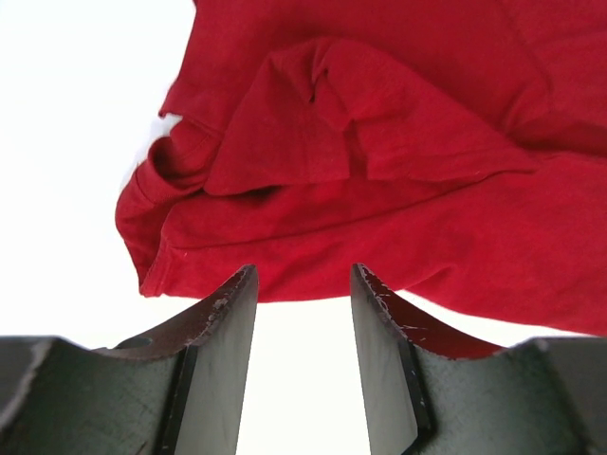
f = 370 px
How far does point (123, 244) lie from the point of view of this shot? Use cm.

25.2

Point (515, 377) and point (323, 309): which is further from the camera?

point (323, 309)

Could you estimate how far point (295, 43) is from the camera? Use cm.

19.9

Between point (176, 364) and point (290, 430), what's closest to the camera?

point (176, 364)

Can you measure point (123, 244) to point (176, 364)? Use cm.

21.9

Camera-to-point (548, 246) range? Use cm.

22.7

